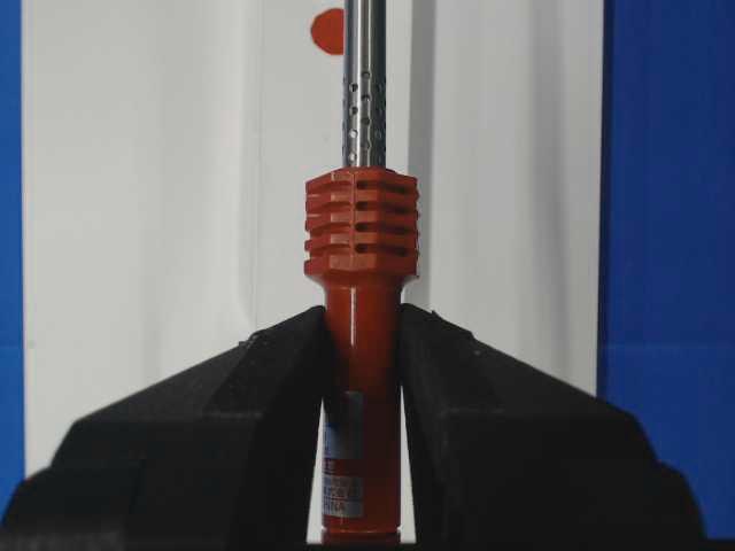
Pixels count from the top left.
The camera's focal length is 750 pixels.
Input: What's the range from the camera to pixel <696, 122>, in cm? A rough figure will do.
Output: It's roughly 31 cm from the lens.
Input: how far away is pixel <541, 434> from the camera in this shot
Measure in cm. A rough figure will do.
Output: Maybe 8 cm.
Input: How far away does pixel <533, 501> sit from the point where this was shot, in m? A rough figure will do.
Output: Looks like 0.07 m.
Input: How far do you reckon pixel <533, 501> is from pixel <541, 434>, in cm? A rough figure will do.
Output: It comes to 1 cm.
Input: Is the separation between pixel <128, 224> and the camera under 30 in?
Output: yes
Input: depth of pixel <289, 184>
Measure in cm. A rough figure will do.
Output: 29 cm.
